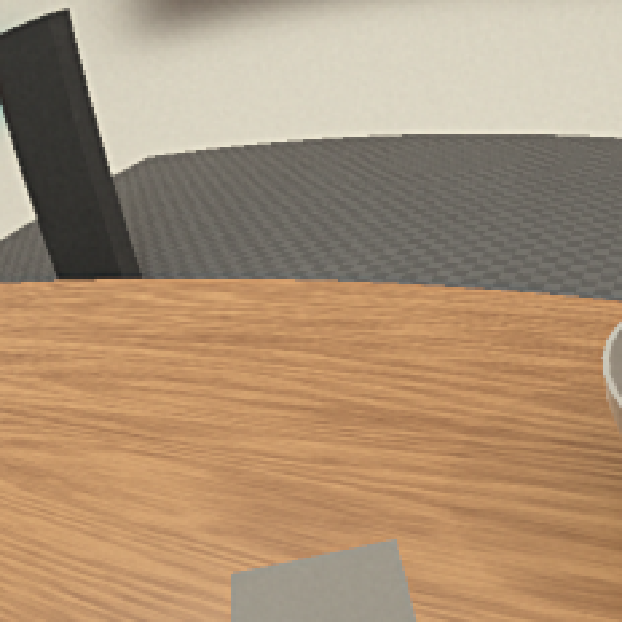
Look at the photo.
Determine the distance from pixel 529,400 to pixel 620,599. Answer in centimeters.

15.6 centimetres

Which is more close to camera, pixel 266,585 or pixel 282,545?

pixel 266,585

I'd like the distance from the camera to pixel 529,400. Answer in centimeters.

40.0 centimetres

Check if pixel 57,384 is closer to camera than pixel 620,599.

no

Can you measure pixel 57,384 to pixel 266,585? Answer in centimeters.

37.5 centimetres

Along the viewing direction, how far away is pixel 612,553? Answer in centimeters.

28.3 centimetres

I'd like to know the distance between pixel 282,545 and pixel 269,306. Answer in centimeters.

27.9 centimetres

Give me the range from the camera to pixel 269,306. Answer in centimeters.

58.7 centimetres

